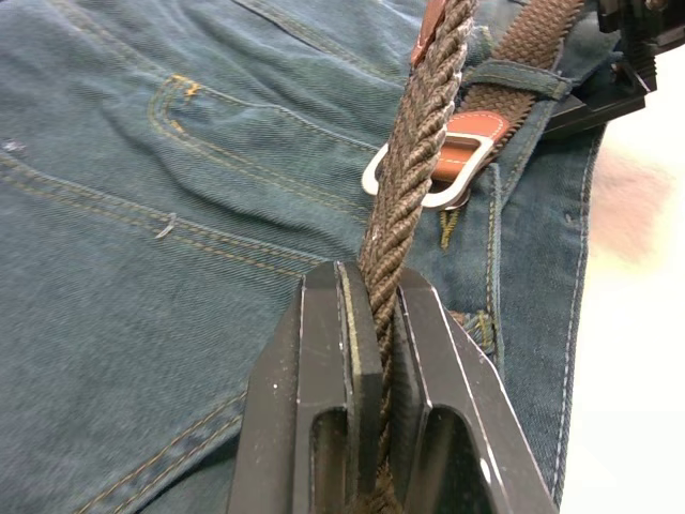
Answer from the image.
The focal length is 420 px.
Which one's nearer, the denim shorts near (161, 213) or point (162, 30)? the denim shorts near (161, 213)
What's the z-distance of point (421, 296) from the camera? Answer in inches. 3.0 in
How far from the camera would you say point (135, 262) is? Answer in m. 0.165 m
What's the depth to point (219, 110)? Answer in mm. 198 mm
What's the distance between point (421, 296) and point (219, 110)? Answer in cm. 16.0 cm
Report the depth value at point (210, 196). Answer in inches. 6.8 in
